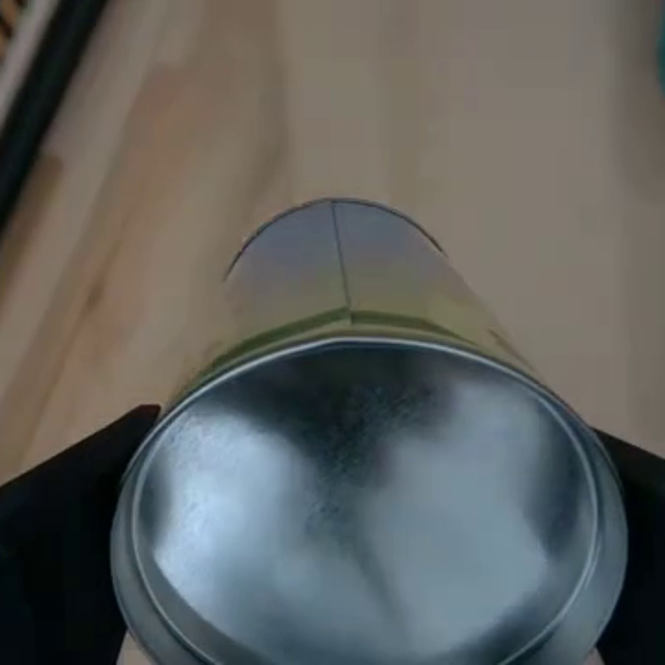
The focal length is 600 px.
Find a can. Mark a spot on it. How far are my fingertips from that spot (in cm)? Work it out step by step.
Where the fingertips would meet: at (360, 443), depth ≈ 11.0 cm
Can: at (368, 470), depth ≈ 8.0 cm
Ahead = object depth − fingertip depth = 8.0 − 11.0 = -3.0 cm
Right of the fingertips ≈ -0.2 cm
Down from the fingertips ≈ -0.1 cm
Distance = √(ahead² + right² + down²) = √((-3.0)² + (-0.2)² + (-0.1)²) = 3.0 cm
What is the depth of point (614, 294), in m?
0.22
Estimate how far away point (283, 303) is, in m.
0.09
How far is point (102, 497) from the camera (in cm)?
7.5
